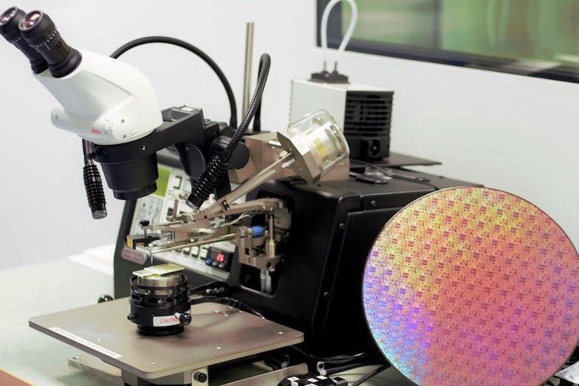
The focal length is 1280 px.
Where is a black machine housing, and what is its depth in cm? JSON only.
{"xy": [311, 257], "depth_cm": 170.8}
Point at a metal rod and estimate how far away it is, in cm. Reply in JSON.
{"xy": [247, 66], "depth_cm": 202.3}
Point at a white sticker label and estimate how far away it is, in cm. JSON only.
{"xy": [85, 342], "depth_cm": 162.4}
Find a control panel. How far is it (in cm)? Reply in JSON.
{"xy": [159, 214], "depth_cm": 197.6}
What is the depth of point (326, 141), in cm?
171.3
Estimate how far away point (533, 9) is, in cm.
196.6
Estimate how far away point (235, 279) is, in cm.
182.1
